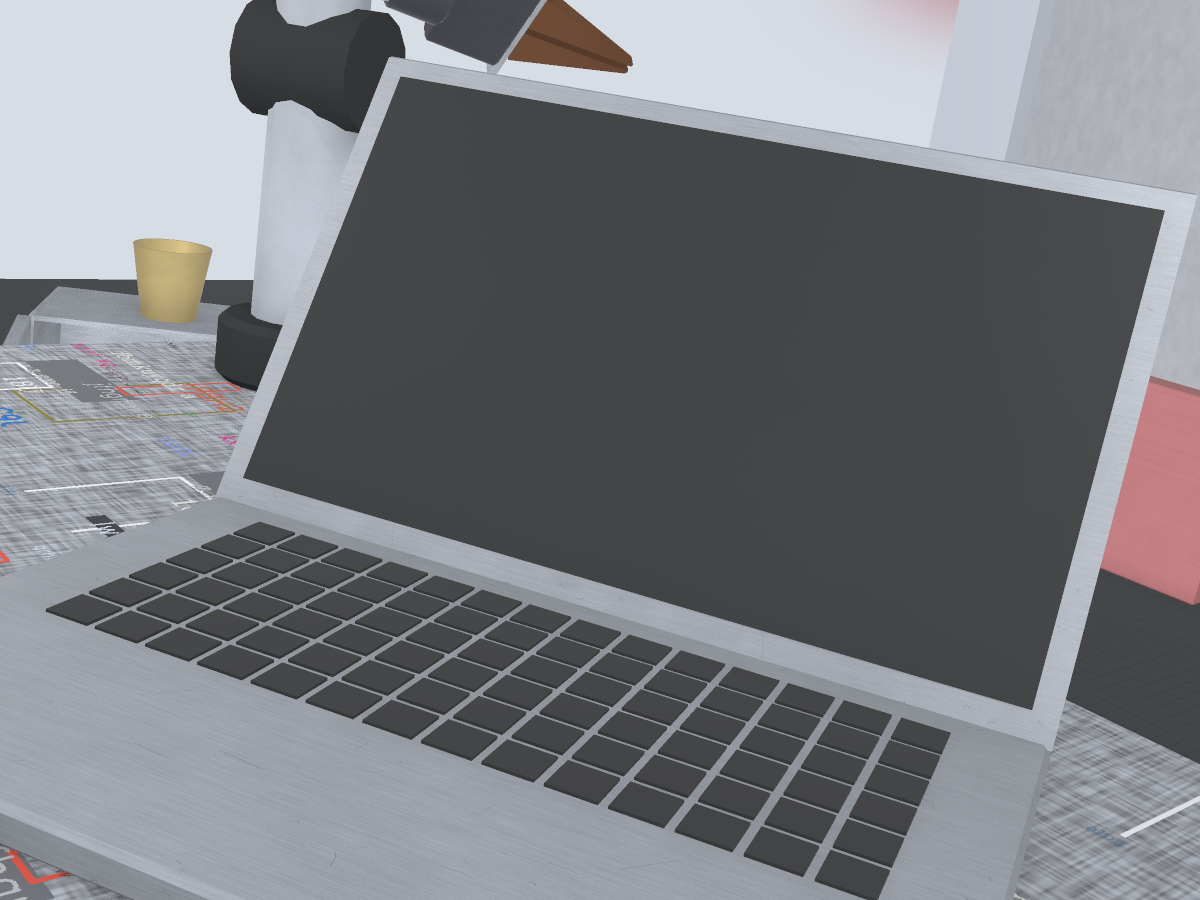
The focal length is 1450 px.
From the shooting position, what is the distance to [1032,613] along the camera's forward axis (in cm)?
47.7

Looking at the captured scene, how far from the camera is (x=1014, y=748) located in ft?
1.506

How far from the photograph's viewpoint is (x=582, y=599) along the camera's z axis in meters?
0.520

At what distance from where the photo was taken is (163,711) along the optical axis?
1.312ft

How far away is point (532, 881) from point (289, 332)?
30.2cm

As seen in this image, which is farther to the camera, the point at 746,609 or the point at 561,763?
the point at 746,609

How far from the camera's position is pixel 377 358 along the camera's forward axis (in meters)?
0.570

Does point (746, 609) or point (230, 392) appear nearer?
point (746, 609)

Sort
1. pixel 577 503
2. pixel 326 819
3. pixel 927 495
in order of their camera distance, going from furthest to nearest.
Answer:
pixel 577 503 > pixel 927 495 > pixel 326 819

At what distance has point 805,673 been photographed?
49.1 centimetres

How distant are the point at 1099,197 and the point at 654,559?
0.202 meters

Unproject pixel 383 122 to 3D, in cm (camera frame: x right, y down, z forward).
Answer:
(-9.0, -13.6, 60.2)

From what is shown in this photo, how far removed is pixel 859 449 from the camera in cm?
50.8

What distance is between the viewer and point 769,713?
0.454m

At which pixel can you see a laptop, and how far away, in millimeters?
[615, 527], 524 millimeters

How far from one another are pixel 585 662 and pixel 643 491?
0.259 feet

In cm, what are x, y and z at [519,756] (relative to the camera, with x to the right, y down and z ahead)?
(-2.2, 8.5, 40.4)
